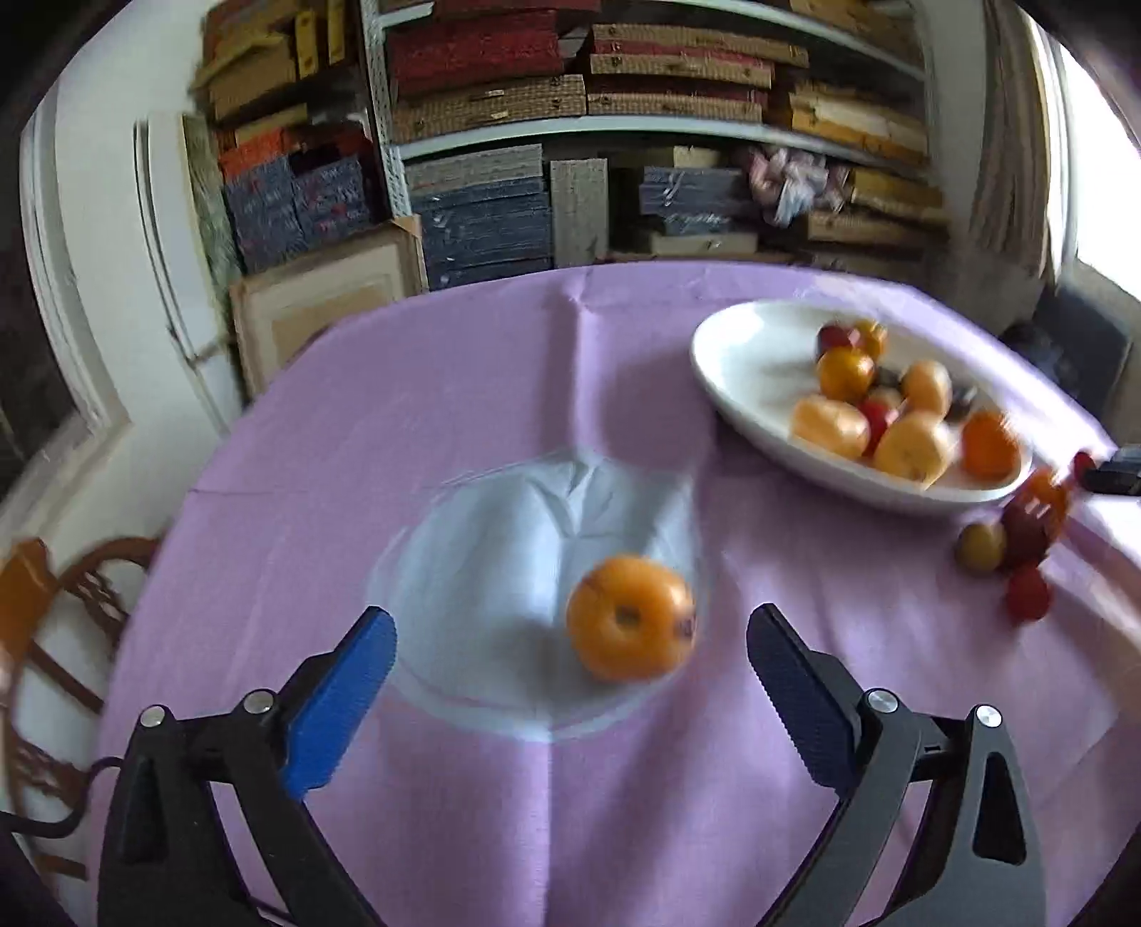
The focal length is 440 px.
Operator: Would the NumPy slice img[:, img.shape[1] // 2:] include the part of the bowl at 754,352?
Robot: yes
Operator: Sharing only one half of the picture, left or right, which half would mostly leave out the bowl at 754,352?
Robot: left
